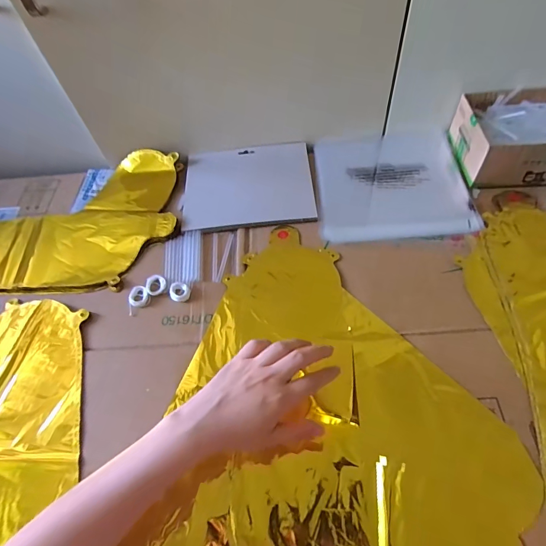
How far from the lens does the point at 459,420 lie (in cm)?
35.8

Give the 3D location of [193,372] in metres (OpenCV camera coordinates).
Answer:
(-0.091, 0.114, 0.413)

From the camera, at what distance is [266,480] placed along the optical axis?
36.0 centimetres

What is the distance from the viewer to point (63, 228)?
1.789ft

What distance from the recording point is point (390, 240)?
49.3cm

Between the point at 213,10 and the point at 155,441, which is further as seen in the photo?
the point at 213,10

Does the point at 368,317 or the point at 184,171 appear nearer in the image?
the point at 368,317

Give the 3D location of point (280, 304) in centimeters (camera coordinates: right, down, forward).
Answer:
(1.0, 4.0, 45.6)

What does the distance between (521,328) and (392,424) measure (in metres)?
0.184

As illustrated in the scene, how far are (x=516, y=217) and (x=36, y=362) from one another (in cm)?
63.8

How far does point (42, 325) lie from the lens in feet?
1.504

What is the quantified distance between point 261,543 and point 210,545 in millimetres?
48

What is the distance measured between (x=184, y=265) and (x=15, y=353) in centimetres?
22.7

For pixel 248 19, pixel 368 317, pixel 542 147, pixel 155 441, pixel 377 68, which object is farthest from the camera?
pixel 377 68

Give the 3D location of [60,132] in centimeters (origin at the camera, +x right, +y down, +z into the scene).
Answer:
(-61.8, -40.8, 109.3)

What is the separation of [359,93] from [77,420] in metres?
0.673

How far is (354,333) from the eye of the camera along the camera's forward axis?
0.419 meters

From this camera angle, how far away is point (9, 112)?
970 millimetres

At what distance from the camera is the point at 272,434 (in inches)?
12.32

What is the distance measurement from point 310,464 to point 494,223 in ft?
1.271

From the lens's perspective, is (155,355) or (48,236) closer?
(155,355)

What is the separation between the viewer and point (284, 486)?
35.5 cm

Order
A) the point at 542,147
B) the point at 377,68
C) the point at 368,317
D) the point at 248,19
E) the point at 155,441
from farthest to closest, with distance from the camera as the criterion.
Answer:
1. the point at 377,68
2. the point at 248,19
3. the point at 542,147
4. the point at 368,317
5. the point at 155,441
